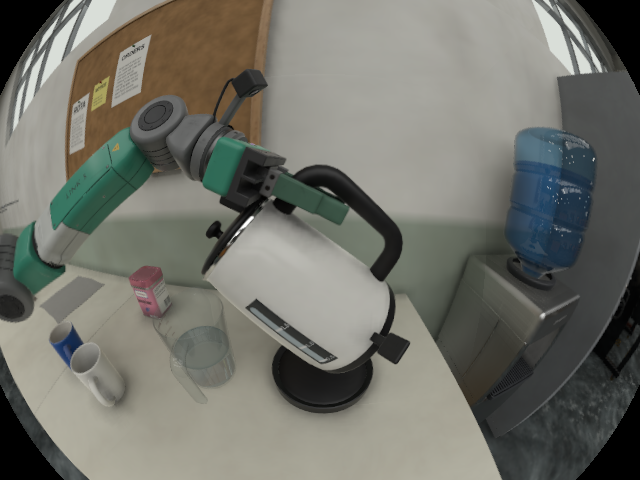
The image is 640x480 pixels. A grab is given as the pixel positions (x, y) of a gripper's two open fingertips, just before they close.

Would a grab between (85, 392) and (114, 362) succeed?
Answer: Yes

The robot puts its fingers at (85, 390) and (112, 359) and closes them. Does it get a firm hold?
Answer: Yes

